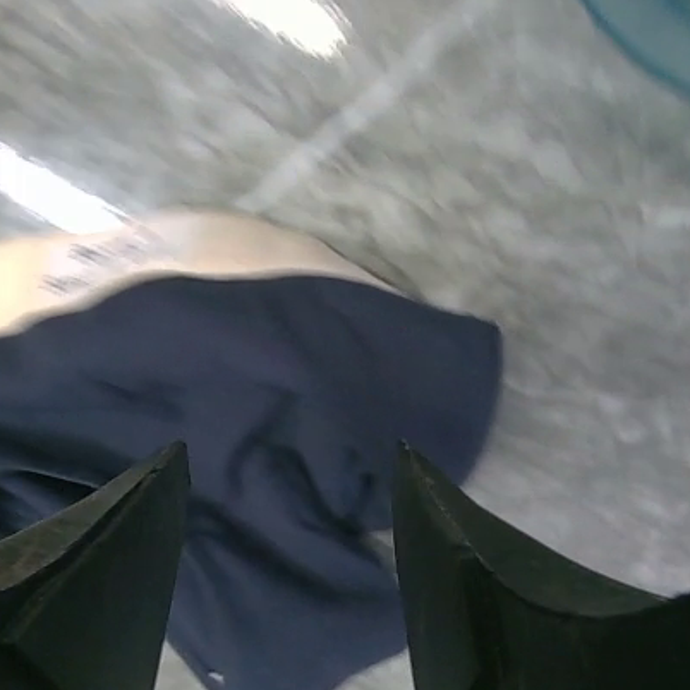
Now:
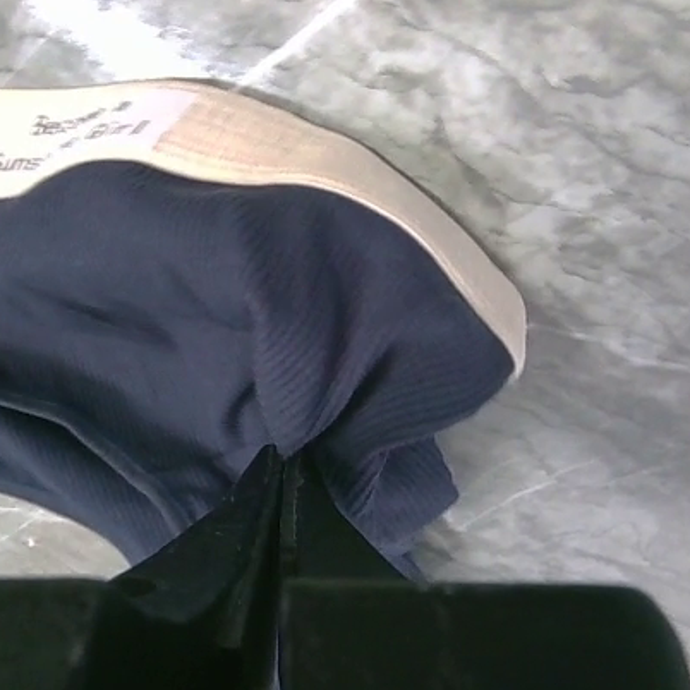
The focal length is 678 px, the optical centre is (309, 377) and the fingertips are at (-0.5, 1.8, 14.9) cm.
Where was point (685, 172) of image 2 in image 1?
[537, 258]
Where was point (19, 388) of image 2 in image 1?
[57, 460]
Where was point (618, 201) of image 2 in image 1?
[497, 280]
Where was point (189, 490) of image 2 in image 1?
[201, 532]
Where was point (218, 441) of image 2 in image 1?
[226, 488]
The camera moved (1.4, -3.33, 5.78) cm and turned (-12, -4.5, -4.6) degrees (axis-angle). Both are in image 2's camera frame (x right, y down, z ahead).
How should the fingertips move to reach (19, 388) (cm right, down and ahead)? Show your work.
Same point in image 1: (57, 460)
Lens distortion: small
Without the rotation = (57, 460) rotated by (12, 4.5, 4.6) degrees = (116, 299)
Shift in x = 116 − 19 = 97 px
Pixels from centre = 116 − 309 = -193 px
Depth = (focal length × move right − pixels from centre × move ahead) / shift = (678 × 1.4 − (-193) × 5.78) / 97 = (949.2 − (-1115.54)) / 97 = 2064.74 / 97 = 21.3 cm
Right of the camera = (x − centre x) × depth / focal length = (19 − 309) × 21.3 / 678 = -9.1 cm
Down from the camera = (y − centre y) × depth / focal length = (388 − 377) × 21.3 / 678 = 0.3 cm
Offset = (right, down, depth) − fingertips = (-9.1, 0.3, 21.3) − (-0.5, 1.8, 14.9) = (-8.6, -1.5, 6.4) cm
Between the fingers? no
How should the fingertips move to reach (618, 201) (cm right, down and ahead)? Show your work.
Same point in image 1: (497, 280)
Lens distortion: small
Without the rotation = (497, 280) rotated by (12, 4.5, 4.6) degrees = (581, 143)
Shift in y = 143 − 201 = -58 px
Pixels from centre = 143 − 377 = -234 px
Depth = (focal length × move down − pixels from centre × move ahead) / shift = (678 × (-3.33) − (-234) × 5.78) / (-58) = (-2257.74 − (-1352.52)) / (-58) = -905.22 / (-58) = 15.6 cm
Right of the camera = (x − centre x) × depth / focal length = (618 − 309) × 15.6 / 678 = 7.1 cm
Down from the camera = (y − centre y) × depth / focal length = (201 − 377) × 15.6 / 678 = -4.0 cm
Offset = (right, down, depth) − fingertips = (7.1, -4.0, 15.6) − (-0.5, 1.8, 14.9) = (7.6, -5.8, 0.7) cm
Between the fingers? no
